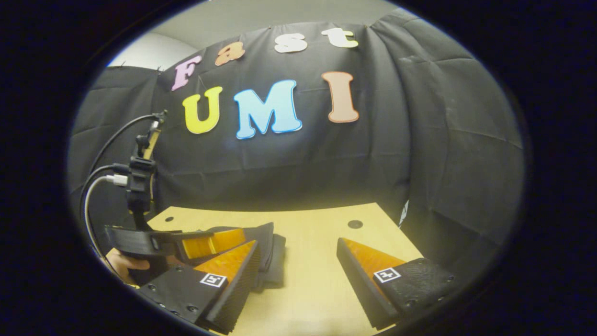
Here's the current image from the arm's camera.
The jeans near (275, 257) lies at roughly 26.7 centimeters from the camera.
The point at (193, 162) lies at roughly 60.7 centimeters from the camera.
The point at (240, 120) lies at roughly 55.3 centimeters from the camera.
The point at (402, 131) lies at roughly 51.2 centimeters from the camera.
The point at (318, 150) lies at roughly 58.5 centimeters from the camera.
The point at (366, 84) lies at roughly 48.2 centimeters from the camera.
